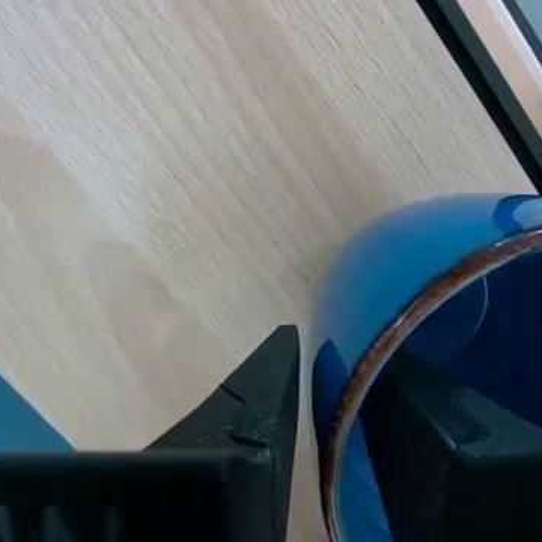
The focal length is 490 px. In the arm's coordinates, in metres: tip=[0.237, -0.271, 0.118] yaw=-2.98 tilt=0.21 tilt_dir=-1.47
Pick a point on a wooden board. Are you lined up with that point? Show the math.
Wooden board: at (110, 164)
Going straight down, the gripper lands at: (339, 354)
Gap right in the picture: about -0.071 m
Gap up in the picture: about 0.045 m
Picture right, in the arm's axes = (cos(yaw), sin(yaw)) = (cos(-2.98), sin(-2.98)) = (-0.987, -0.161)
Picture up, in the arm's axes = (-sin(yaw), cos(yaw)) = (0.161, -0.987)
Move = gap right * picture right + gap up * picture up = -0.071 * (-0.987, -0.161) + 0.045 * (0.161, -0.987) = (0.077, -0.033) m
New position = tip + move = (0.237, -0.271) + (0.077, -0.033) = (0.314, -0.304) m
Distance to move = sqrt(0.077^2 + (-0.033)^2) = 0.084 m
Lined up (within 0.02 m)? 0.084 >= 0.02, so no
